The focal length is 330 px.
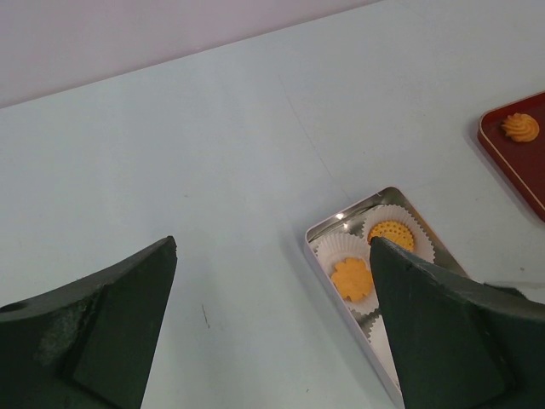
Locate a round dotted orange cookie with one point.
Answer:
(391, 233)

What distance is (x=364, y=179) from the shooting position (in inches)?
15.91

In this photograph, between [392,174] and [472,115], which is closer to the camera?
[392,174]

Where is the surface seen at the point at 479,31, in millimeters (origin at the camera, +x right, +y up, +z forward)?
(308, 264, 496)

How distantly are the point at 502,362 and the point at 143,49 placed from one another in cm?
54.0

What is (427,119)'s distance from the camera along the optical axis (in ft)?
1.426

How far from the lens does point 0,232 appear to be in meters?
0.398

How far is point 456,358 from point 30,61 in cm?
56.1

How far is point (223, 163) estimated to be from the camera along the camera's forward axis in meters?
0.422

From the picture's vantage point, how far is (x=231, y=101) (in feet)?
1.517

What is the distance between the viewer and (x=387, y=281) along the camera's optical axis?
0.411ft

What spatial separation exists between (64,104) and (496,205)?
1.921 ft

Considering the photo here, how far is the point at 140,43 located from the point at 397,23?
38.5cm

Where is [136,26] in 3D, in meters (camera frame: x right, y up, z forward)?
(-0.186, 0.242, 0.442)

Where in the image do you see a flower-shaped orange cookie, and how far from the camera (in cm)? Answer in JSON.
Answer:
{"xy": [352, 279], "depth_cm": 33.9}

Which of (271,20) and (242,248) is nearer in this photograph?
(242,248)

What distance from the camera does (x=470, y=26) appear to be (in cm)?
50.1

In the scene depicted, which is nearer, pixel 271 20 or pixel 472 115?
pixel 472 115

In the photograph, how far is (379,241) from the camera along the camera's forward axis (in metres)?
0.138
